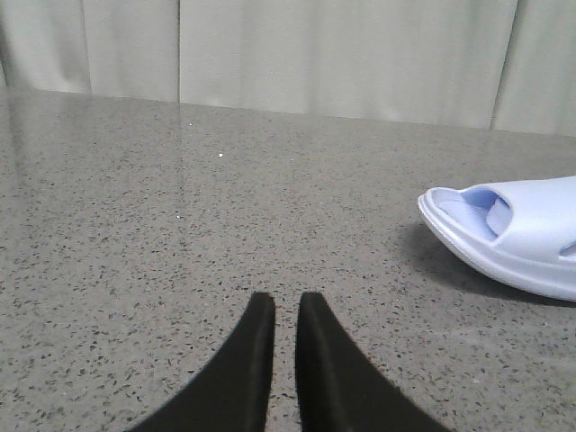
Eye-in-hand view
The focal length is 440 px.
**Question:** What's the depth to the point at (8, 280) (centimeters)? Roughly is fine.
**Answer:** The depth of the point at (8, 280) is 24 cm.

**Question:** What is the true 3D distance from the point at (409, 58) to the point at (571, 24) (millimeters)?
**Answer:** Straight-line distance, the point at (409, 58) to the point at (571, 24): 204 mm.

